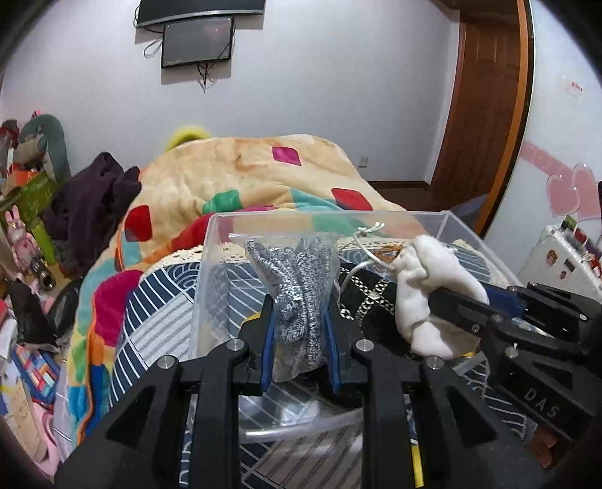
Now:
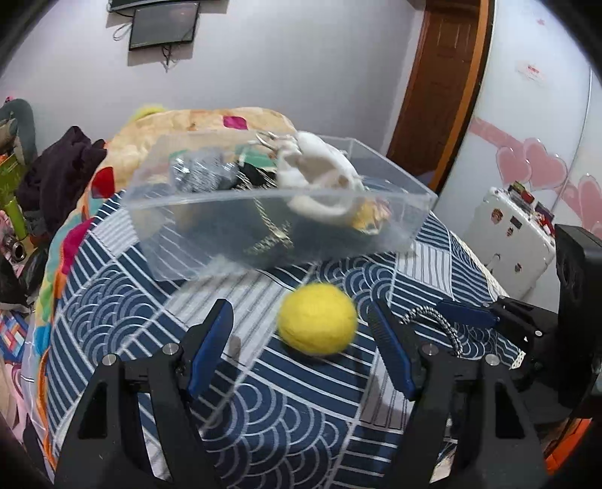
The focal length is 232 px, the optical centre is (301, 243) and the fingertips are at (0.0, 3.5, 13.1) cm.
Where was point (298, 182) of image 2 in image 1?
[423, 311]
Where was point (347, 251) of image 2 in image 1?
[450, 378]
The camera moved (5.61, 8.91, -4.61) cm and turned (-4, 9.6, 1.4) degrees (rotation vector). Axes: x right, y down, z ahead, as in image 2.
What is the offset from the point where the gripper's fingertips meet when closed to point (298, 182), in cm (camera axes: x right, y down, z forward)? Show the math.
Match in image 1: (423, 311)
Lens distortion: too large to triangulate
Estimated depth: about 17.9 cm
Right of the camera = (x - centre x) * depth / focal length = (298 - 301) * 17.9 / 232 = -0.2 cm
Down from the camera = (y - centre y) * depth / focal length = (182 - 243) * 17.9 / 232 = -4.7 cm
From the fingertips = (right, down, depth) - fingertips = (-0.2, -4.7, 17.9) - (0.0, 3.5, 13.1) = (-0.2, -8.2, 4.8) cm
If I closed now, would that point be between the fingertips? no
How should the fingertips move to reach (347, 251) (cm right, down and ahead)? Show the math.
Match in image 1: (450, 378)
Lens distortion: too large to triangulate
Estimated depth: about 20.4 cm
Right of the camera = (x - centre x) * depth / focal length = (347 - 301) * 20.4 / 232 = 4.0 cm
Down from the camera = (y - centre y) * depth / focal length = (251 - 243) * 20.4 / 232 = 0.7 cm
From the fingertips = (right, down, depth) - fingertips = (4.0, 0.7, 20.4) - (0.0, 3.5, 13.1) = (4.0, -2.8, 7.3) cm
If I closed now, would that point be between the fingertips? no
